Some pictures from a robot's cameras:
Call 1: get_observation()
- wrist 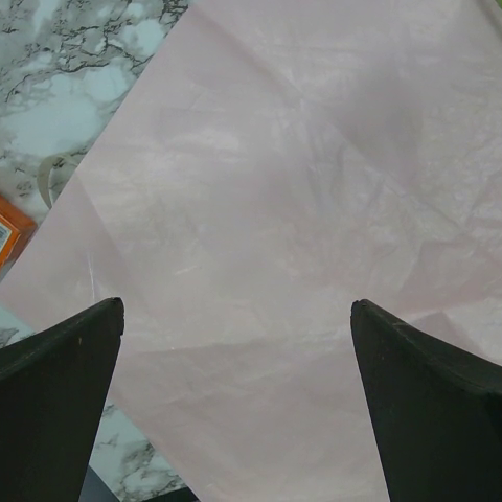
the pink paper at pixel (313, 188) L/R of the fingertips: right
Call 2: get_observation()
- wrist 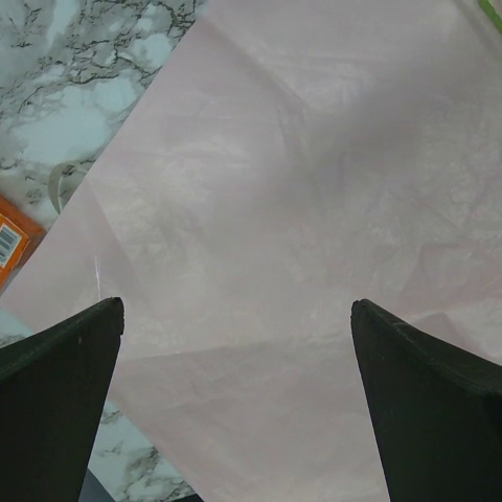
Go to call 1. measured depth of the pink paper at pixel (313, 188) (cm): 29.3
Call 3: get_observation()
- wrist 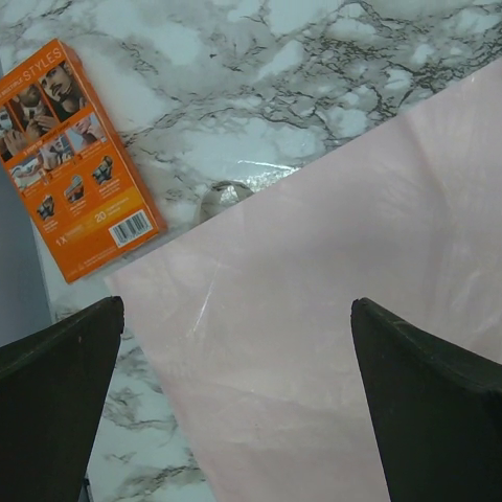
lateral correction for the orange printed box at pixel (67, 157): left
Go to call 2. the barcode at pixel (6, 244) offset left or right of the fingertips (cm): left 19.2
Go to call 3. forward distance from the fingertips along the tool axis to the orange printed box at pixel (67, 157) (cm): 19.5
